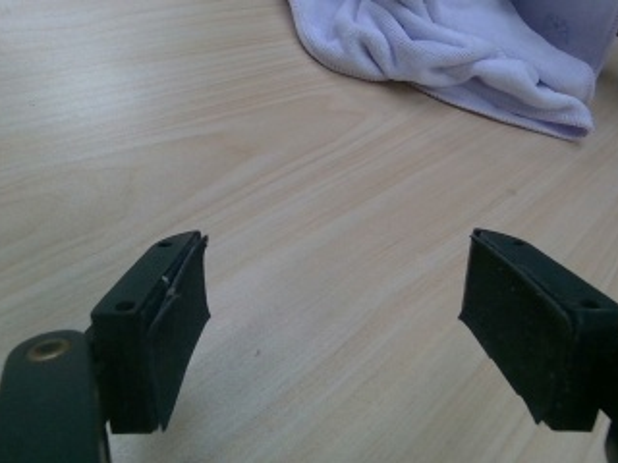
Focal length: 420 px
Camera-to-spot at x=572, y=164 range (m)? Answer in JSON. -> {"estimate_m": 0.287}
How big is the depth gap between the spot at x=203, y=22 and the spot at x=261, y=257 (m)? Answer in JSON. -> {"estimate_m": 0.093}
How do the spot at x=271, y=47 and the spot at x=130, y=161 compare, which is closer to the camera? Answer in JSON. -> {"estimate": "spot at x=130, y=161"}
What's the distance to the spot at x=360, y=215 from the camera position (m)? Answer in JSON. -> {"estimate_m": 0.197}
is the spot at x=393, y=381 further away than 0.3 metres from cam
Answer in JSON. -> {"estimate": false}
How much distance lies between the spot at x=360, y=215 and the spot at x=203, y=22, point to point (m)? Answer in JSON. -> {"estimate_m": 0.165}
